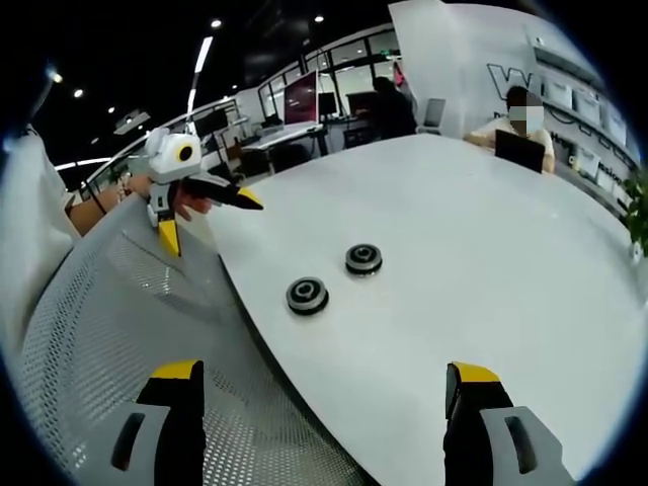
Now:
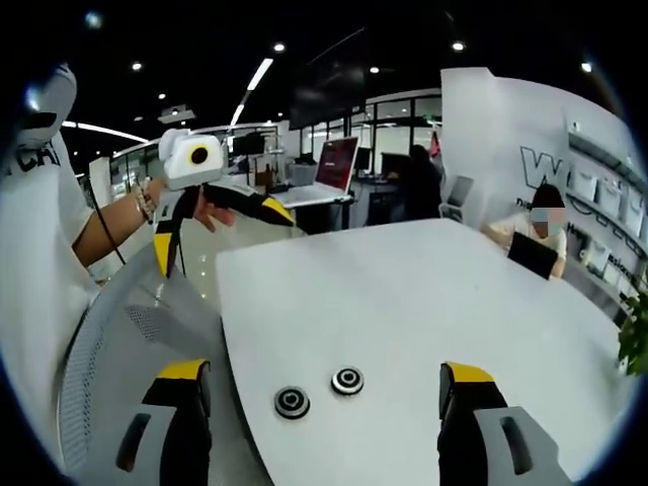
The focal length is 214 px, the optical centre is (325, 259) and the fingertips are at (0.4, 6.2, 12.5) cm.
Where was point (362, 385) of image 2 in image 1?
[381, 261]
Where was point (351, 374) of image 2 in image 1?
[366, 249]
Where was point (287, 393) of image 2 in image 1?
[299, 284]
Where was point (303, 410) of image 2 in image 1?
[320, 300]
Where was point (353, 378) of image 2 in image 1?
[369, 253]
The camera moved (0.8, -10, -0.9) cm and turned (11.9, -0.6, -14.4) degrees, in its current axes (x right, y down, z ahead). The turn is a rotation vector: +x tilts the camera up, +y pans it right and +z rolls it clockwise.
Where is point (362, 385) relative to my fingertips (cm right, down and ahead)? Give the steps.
In image 1: (381, 261)
Lens distortion: too large to triangulate
Depth by eye ≈ 24.3 cm
Right of the camera ≈ 4.9 cm
Down from the camera ≈ 16.4 cm
From the fingertips = (right, down, depth) - fingertips = (4.9, 16.4, 24.3) - (0.4, 6.2, 12.5) = (4.5, 10.2, 11.8) cm
Is that point where the fingertips would close? no
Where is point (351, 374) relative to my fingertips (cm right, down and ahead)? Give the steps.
In image 1: (366, 249)
Lens distortion: too large to triangulate
Depth by eye ≈ 25.4 cm
Right of the camera ≈ 3.5 cm
Down from the camera ≈ 15.1 cm
From the fingertips = (right, down, depth) - fingertips = (3.5, 15.1, 25.4) - (0.4, 6.2, 12.5) = (3.1, 8.9, 12.9) cm
Is that point where the fingertips would close? no
